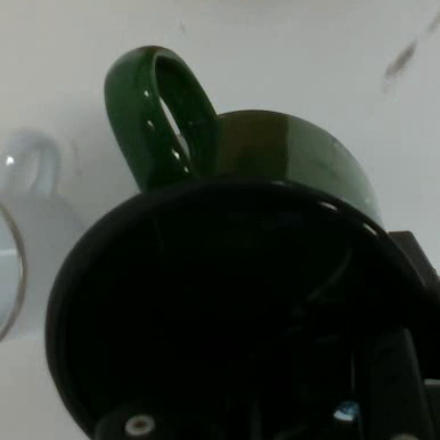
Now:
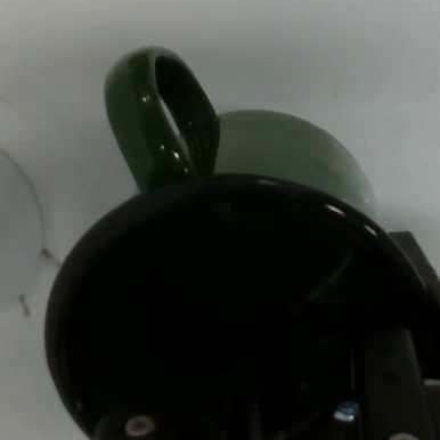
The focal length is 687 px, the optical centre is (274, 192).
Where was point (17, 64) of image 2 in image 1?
[94, 147]
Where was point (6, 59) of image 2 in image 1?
[86, 142]
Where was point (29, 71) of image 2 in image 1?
[101, 153]
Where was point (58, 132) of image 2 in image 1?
[114, 199]
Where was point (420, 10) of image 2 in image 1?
[385, 151]
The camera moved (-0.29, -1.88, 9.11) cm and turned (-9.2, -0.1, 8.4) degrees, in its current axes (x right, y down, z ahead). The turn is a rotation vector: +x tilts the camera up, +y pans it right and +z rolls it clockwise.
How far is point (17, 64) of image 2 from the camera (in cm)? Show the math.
Same point in image 1: (94, 147)
Lens distortion: small
Without the rotation = (94, 147) rotated by (9.2, 0.1, -8.4) degrees = (79, 62)
Disparity in x = 79 - 17 = 62 px
Pixels from centre = 79 - 274 = -195 px
Depth = (focal length · move right - pixels from centre · move ahead) / disparity = (687 · (-0.29) - (-195) · 9.11) / 62 = (-199.23 - (-1776.45)) / 62 = 1577.22 / 62 = 25.4 cm
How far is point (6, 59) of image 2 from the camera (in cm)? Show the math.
Same point in image 1: (86, 142)
Lens distortion: small
Without the rotation = (86, 142) rotated by (9.2, 0.1, -8.4) degrees = (70, 58)
Disparity in x = 70 - 6 = 64 px
Pixels from centre = 70 - 274 = -204 px
Depth = (focal length · move right - pixels from centre · move ahead) / disparity = (687 · (-0.29) - (-204) · 9.11) / 64 = (-199.23 - (-1858.44)) / 64 = 1659.21 / 64 = 25.9 cm
